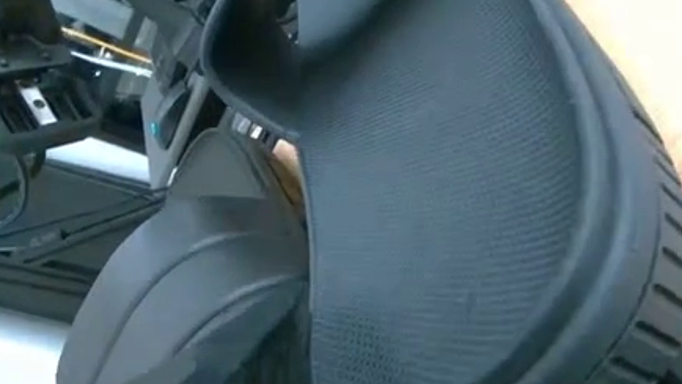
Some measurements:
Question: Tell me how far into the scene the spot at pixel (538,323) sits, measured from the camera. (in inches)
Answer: I'd say 2.5 inches.

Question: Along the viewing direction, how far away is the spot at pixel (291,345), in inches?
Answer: It's about 3.5 inches away.

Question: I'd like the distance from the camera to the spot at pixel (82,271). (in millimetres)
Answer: I'd estimate 662 millimetres.

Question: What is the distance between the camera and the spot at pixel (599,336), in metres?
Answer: 0.060 metres.

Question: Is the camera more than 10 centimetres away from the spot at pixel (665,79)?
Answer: yep

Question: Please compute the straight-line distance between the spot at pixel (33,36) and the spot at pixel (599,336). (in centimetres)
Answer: About 36.8 centimetres.

